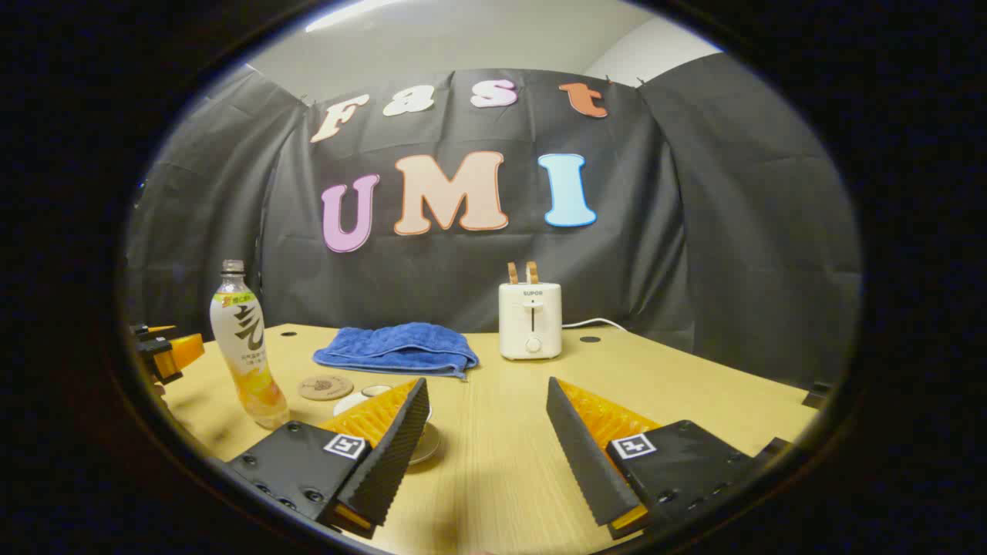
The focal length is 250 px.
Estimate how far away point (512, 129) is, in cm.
72.4
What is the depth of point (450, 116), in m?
0.726
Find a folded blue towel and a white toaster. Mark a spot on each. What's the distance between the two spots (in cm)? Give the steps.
Folded blue towel: pixel (397, 349), depth ≈ 44.2 cm
White toaster: pixel (530, 320), depth ≈ 47.2 cm
Gap across the image ≈ 26.9 cm
Depth gap = 47.2 - 44.2 = 3.0 cm
Total distance = √(gap across the image² + depth gap²) = √(26.9² + 3.0²) = 27.1 cm
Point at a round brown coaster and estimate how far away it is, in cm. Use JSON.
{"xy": [325, 387], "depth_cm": 29.2}
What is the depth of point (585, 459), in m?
0.068
